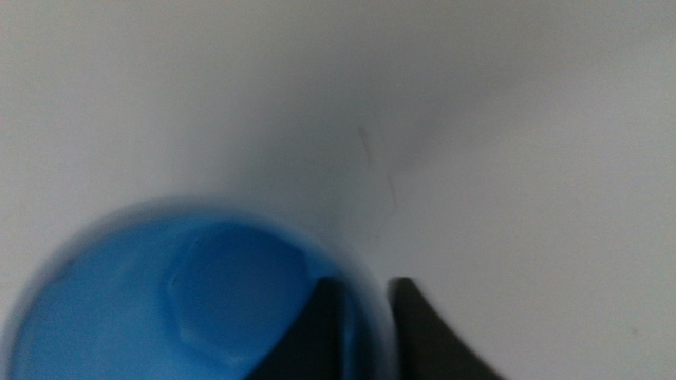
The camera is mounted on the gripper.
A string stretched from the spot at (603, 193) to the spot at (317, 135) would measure 92 mm.
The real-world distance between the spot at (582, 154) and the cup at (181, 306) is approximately 138 mm.
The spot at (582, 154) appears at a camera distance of 149 mm.
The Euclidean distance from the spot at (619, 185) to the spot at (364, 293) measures 86 mm.
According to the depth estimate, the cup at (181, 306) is 160 mm from the camera.
